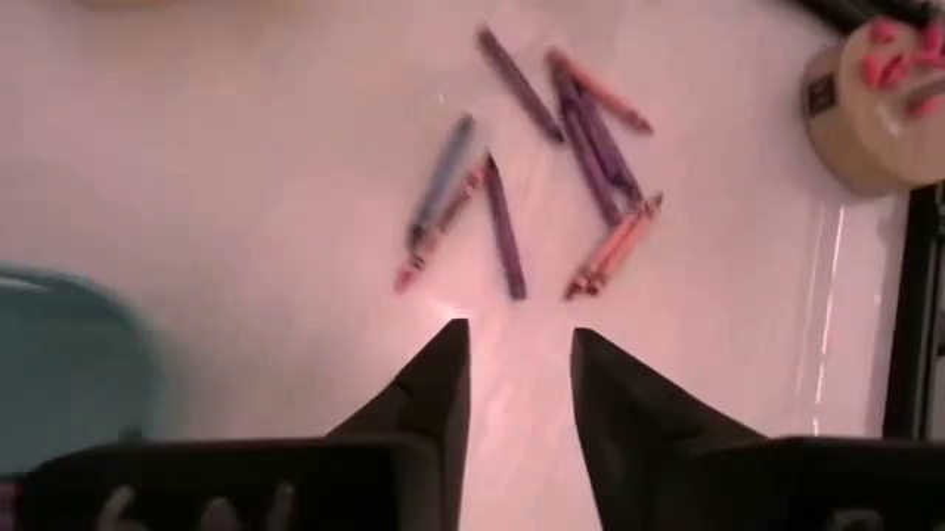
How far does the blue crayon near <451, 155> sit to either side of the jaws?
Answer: Close to 2.6 centimeters to the left.
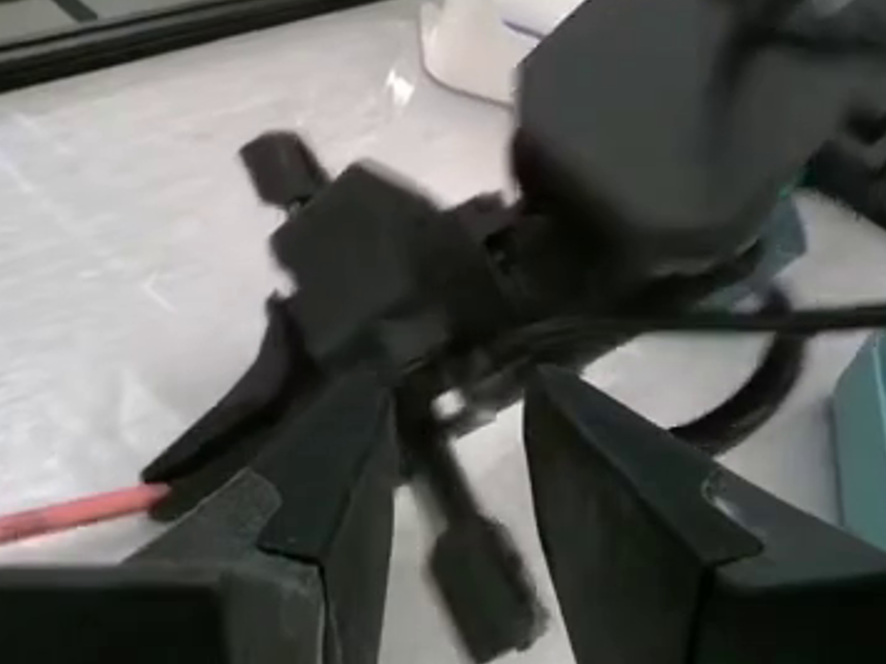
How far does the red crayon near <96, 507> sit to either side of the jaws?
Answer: Close to 10.9 centimeters to the left.
